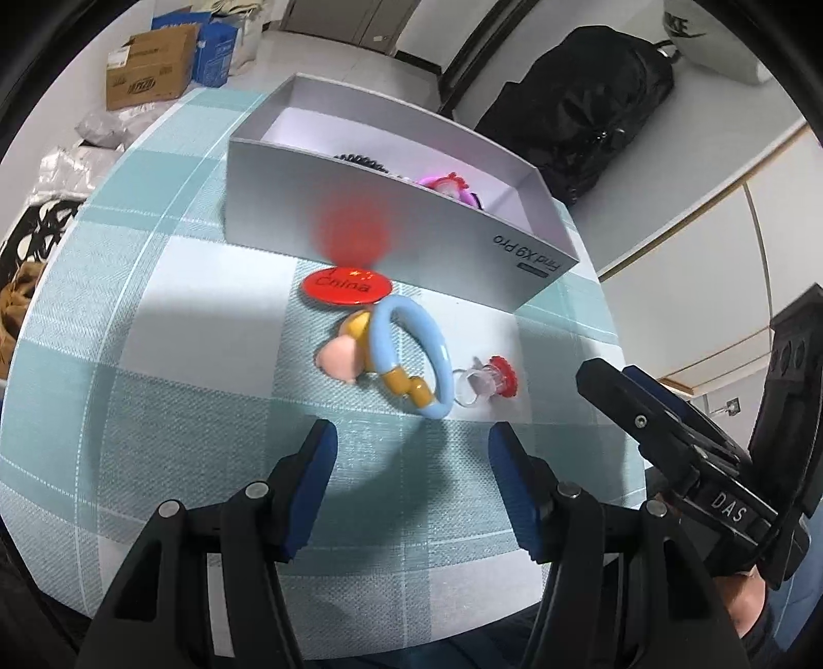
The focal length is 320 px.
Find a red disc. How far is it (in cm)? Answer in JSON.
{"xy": [344, 286], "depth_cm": 13.5}
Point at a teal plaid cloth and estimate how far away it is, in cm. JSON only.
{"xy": [164, 372], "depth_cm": 10.1}
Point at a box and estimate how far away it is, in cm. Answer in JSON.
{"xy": [298, 200], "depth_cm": 11.8}
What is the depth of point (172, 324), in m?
0.110
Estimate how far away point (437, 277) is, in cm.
17.0
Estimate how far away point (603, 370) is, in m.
0.116
